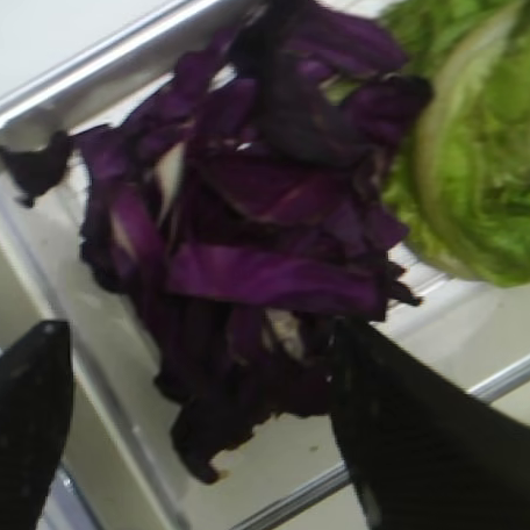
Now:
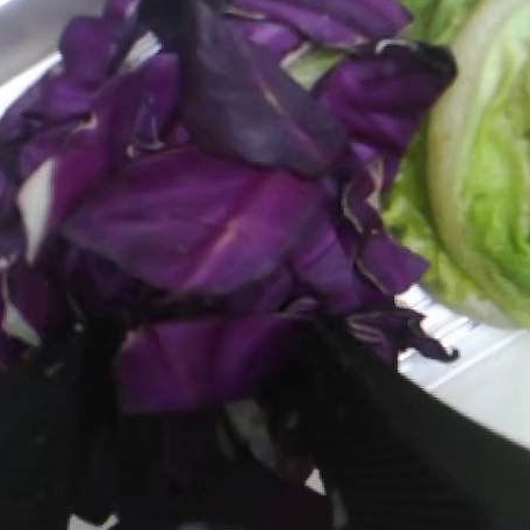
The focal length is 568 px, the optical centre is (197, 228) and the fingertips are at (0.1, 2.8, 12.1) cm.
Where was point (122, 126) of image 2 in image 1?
[208, 126]
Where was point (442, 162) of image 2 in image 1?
[424, 154]
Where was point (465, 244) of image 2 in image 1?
[438, 213]
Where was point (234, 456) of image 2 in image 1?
[272, 349]
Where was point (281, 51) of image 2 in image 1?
[319, 79]
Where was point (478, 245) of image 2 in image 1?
[447, 214]
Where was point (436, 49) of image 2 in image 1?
[422, 80]
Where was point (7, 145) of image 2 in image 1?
[130, 138]
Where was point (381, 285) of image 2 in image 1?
[376, 241]
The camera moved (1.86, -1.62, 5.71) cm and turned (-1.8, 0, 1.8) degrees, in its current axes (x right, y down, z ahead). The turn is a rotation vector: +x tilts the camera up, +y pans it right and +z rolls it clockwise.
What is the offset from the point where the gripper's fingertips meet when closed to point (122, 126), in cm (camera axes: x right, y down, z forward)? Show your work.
In image 1: (208, 126)
Lens distortion: small
Without the rotation = (208, 126) rotated by (1.8, 0, -1.8) degrees = (205, 107)
Parallax in x = 205 - 122 = 83 px
Pixels from centre = 205 - 197 = 8 px
Depth = (focal length · move right - pixels from centre · move ahead) / parallax = (568 · 1.86 - 8 · 5.71) / 83 = (1056.48 - 45.68) / 83 = 1010.8 / 83 = 12.2 cm
Right of the camera = (x - centre x) · depth / focal length = (122 - 197) · 12.2 / 568 = -1.6 cm
Down from the camera = (y - centre y) · depth / focal length = (126 - 228) · 12.2 / 568 = -2.2 cm
From the fingertips = (right, down, depth) - fingertips = (-1.6, -2.2, 12.2) - (0.1, 2.8, 12.1) = (-1.7, -5.0, 0.1) cm
If I closed now, would that point be between the fingertips? no
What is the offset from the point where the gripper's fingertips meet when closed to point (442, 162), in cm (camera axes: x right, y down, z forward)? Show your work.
In image 1: (424, 154)
Lens distortion: small
Without the rotation = (424, 154) rotated by (1.8, 0, -1.8) degrees = (422, 129)
Parallax in y = 129 - 162 = -33 px
Pixels from centre = 129 - 228 = -99 px
Depth = (focal length · move down - pixels from centre · move ahead) / parallax = (568 · (-1.62) - (-99) · 5.71) / (-33) = (-920.16 - (-565.29)) / (-33) = -354.87 / (-33) = 10.8 cm
Right of the camera = (x - centre x) · depth / focal length = (442 - 197) · 10.8 / 568 = 4.7 cm
Down from the camera = (y - centre y) · depth / focal length = (162 - 228) · 10.8 / 568 = -1.3 cm
From the fingertips = (right, down, depth) - fingertips = (4.7, -1.3, 10.8) - (0.1, 2.8, 12.1) = (4.6, -4.1, -1.3) cm
If I closed now, would that point be between the fingertips? no
